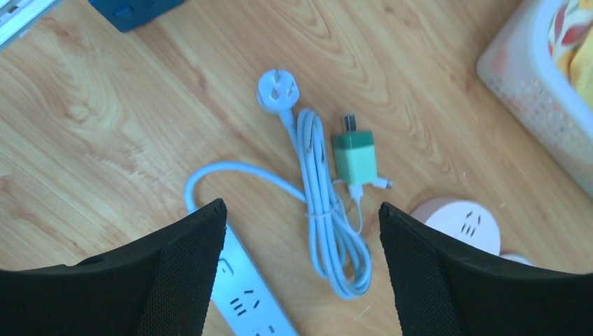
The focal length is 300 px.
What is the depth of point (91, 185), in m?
0.251
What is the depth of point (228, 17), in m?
0.263
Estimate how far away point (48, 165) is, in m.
0.243
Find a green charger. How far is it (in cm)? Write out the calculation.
Location: (352, 143)
Endpoints: (349, 114), (358, 185)
Apparent size = √((358 - 349)² + (185 - 114)²) = 72 px
Actual size ≈ 6.2 cm
Depth = focal length · actual size / apparent size = 300 · 6.2 / 72 = 25.8 cm
